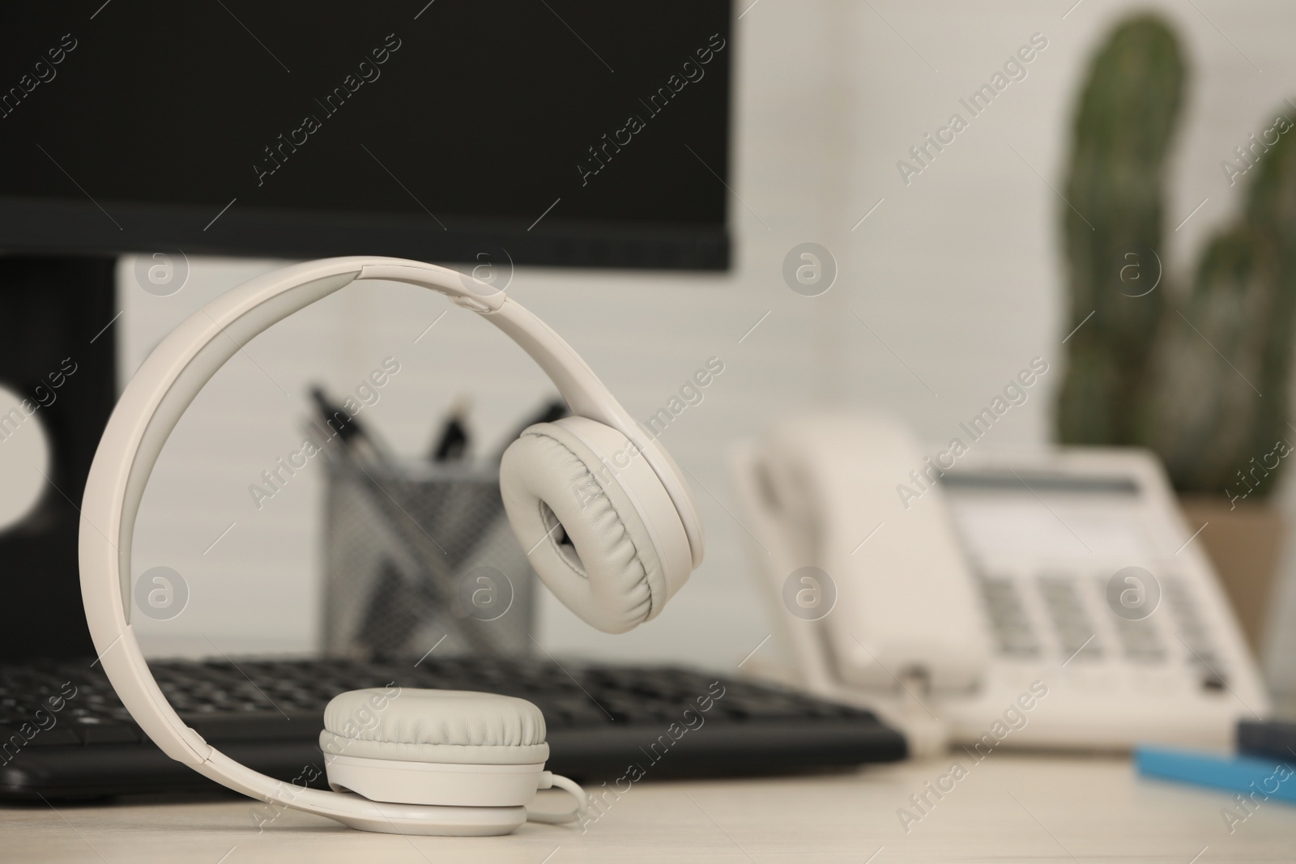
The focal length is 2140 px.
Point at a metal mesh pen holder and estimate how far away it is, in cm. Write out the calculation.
Pixel: (423, 563)
Endpoints: (327, 504), (529, 631)
Size in pixels = √((529 − 327)² + (631 − 504)²) = 239 px
Real size ≈ 11.4 cm
Distance from the camera = focal length × real size ÷ size in pixels = 2140 × 11.4 ÷ 239 = 102.1 cm
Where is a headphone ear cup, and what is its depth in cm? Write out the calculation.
Pixel: (595, 524)
Endpoints: (530, 427), (654, 615)
Size in pixels = √((654 − 530)² + (615 − 427)²) = 225 px
Real size ≈ 6.4 cm
Distance from the camera = focal length × real size ÷ size in pixels = 2140 × 6.4 ÷ 225 = 60.9 cm
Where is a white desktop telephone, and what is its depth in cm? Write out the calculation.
Pixel: (995, 589)
Endpoints: (742, 504), (1263, 687)
Size in pixels = √((1263 − 742)² + (687 − 504)²) = 552 px
Real size ≈ 24.4 cm
Distance from the camera = focal length × real size ÷ size in pixels = 2140 × 24.4 ÷ 552 = 94.6 cm
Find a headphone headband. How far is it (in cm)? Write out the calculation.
Pixel: (168, 407)
Endpoints: (95, 645), (499, 293)
Size in pixels = √((499 − 95)² + (645 − 293)²) = 536 px
Real size ≈ 14.8 cm
Distance from the camera = focal length × real size ÷ size in pixels = 2140 × 14.8 ÷ 536 = 59.1 cm
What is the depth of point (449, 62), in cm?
92.1
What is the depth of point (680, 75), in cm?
97.5
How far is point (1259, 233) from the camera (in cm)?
130.8
